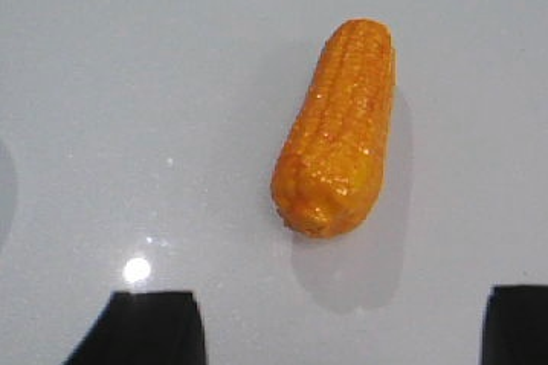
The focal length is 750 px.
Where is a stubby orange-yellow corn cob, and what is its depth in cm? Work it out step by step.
Location: (327, 177)
Opposite edges: (299, 111), (387, 146)
Apparent size = sqrt((387 - 299)**2 + (146 - 111)**2) = 95 px
Real size ~ 4.3 cm
Distance from the camera = focal length * real size / apparent size = 750 * 4.3 / 95 = 33.9 cm
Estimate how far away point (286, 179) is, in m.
0.315
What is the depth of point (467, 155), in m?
0.375
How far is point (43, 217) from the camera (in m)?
0.344
